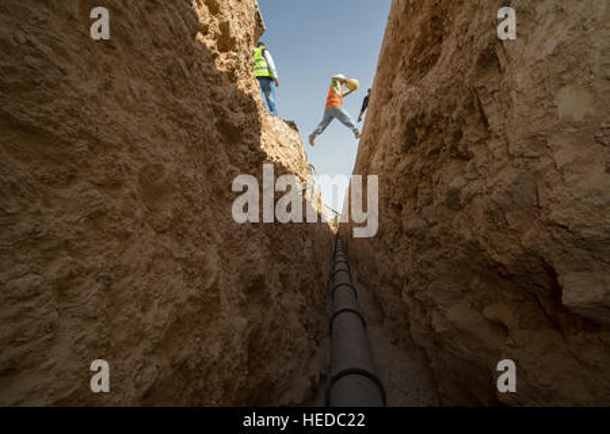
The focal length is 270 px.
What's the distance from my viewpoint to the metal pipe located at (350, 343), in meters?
2.388 meters

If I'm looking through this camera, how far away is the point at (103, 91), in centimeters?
119.6 centimeters

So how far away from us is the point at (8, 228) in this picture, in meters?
0.983 meters

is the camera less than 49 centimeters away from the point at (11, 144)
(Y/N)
N

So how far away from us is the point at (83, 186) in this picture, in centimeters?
113.8 centimeters

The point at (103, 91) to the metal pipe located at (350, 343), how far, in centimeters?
239.8 centimeters

